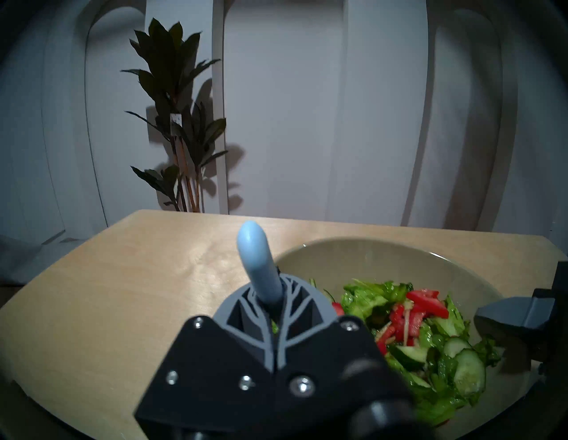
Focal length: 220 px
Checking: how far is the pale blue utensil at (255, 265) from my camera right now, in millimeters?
roughly 85 mm
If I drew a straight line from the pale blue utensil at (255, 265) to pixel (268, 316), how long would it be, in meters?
roughly 0.026 m
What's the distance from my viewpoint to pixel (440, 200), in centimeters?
roughly 153.6 cm
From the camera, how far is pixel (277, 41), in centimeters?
roughly 126.3 cm
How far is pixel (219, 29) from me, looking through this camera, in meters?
roughly 1.205 m
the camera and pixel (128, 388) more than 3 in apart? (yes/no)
yes
